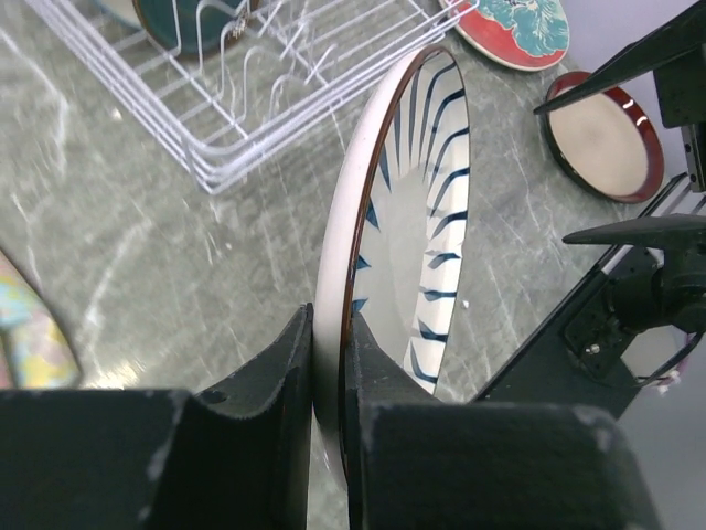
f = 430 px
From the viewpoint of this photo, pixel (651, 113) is 62.6 centimetres away.
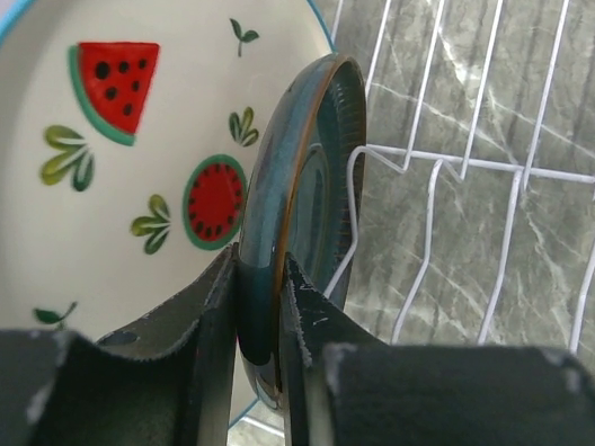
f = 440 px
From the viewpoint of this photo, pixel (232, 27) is 17.1 centimetres away.
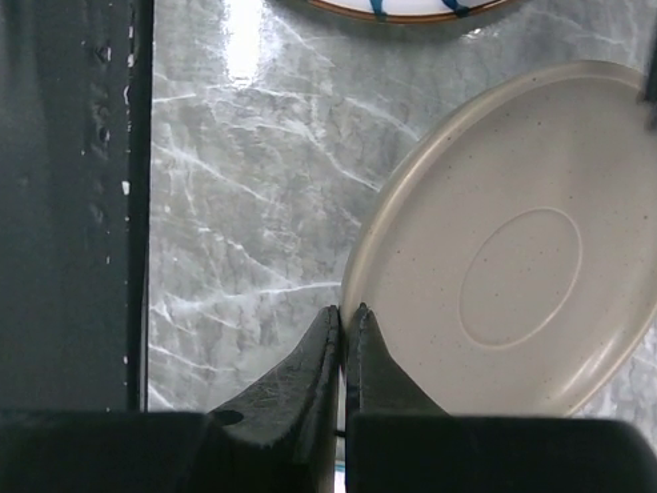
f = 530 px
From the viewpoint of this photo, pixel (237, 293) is 24.0 centimetres away.
